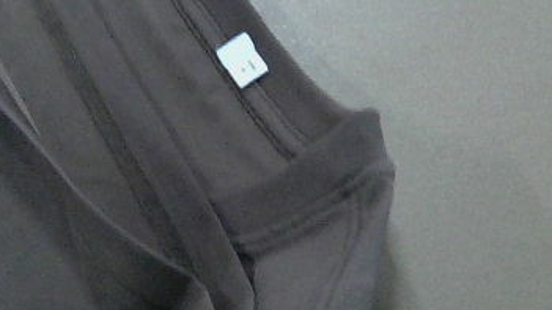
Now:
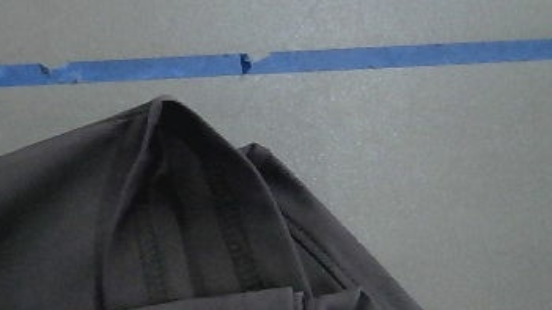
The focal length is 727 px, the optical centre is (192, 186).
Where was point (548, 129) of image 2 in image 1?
out of view
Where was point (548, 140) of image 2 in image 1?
out of view
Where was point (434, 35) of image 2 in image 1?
out of view
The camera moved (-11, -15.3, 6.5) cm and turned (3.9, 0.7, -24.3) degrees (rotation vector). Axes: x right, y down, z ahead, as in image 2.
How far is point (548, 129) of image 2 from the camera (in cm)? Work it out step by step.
In image 1: out of view, so can't triangulate
Estimated depth ≈ 27.5 cm
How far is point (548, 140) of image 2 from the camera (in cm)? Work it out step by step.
In image 1: out of view, so can't triangulate
Estimated depth ≈ 27.3 cm
